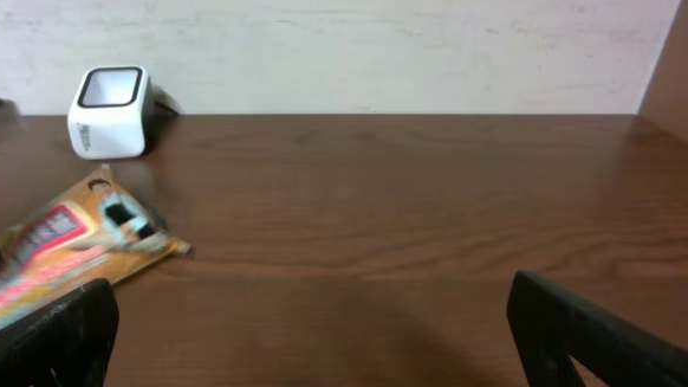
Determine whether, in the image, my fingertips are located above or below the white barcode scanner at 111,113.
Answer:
Below
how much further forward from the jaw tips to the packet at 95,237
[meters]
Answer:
~0.187m
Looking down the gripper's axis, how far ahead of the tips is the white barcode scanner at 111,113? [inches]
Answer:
~14.8in
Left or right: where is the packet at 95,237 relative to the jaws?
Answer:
Left
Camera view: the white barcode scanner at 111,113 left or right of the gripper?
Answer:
Left
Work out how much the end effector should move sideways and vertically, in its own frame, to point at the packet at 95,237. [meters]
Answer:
Left by 0.173m and down by 0.106m
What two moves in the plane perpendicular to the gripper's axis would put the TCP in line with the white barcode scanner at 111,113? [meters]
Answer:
Left by 0.238m and down by 0.055m
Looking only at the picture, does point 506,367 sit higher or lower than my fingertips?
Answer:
Lower
